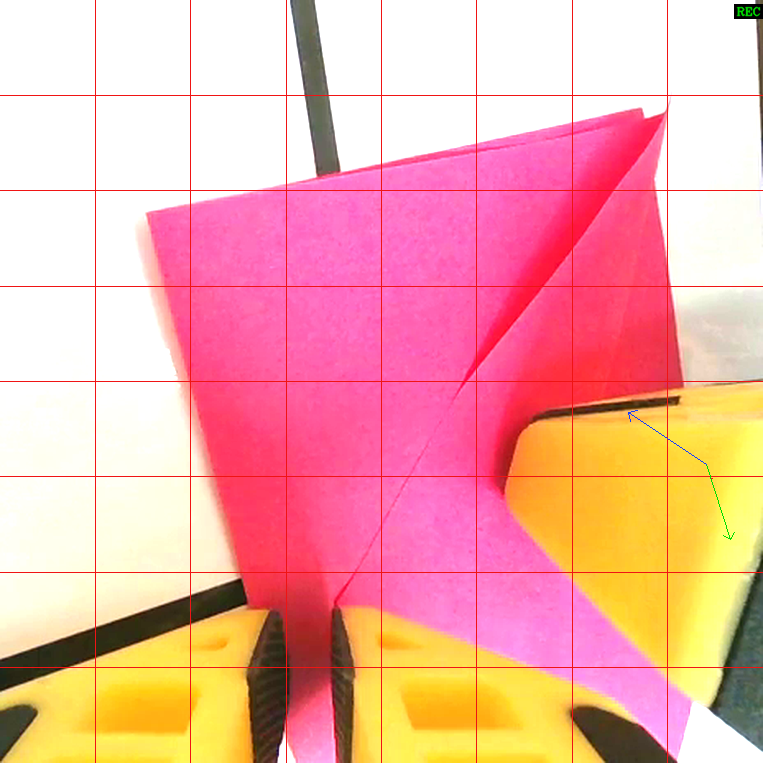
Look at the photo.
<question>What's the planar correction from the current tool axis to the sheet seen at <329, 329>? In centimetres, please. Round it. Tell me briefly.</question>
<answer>Roughly 0 cm to the right and 4 cm up.</answer>
